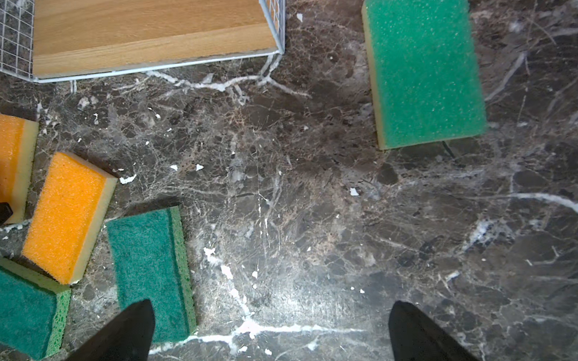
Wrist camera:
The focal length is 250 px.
(1) Compute the depth of the spot at pixel column 3, row 170 in camera coordinates. Answer in cm. Roughly is fine.
Solution: 25 cm.
(2) Looking at this photo, what's the depth of the spot at pixel column 536, row 248? Answer in cm. Roughly is fine.
Solution: 20 cm.
(3) Could you check if the spot at pixel column 384, row 23 is closer to the camera than 29 cm?
Solution: Yes.
(4) How much deeper does the spot at pixel column 357, row 38 sit in the image than the spot at pixel column 471, row 81? Answer in cm. Roughly is fine.
Solution: 3 cm.
(5) How far back from the lens is the spot at pixel column 53, row 189? Answer in cm. Roughly is fine.
Solution: 25 cm.
(6) Give me the direct distance from the spot at pixel column 384, row 23 to the spot at pixel column 536, row 248. Answer in cm. Roughly is fine.
Solution: 20 cm.
(7) distance from camera to the spot at pixel column 539, row 232? Answer in cm. Roughly is fine.
Solution: 20 cm.
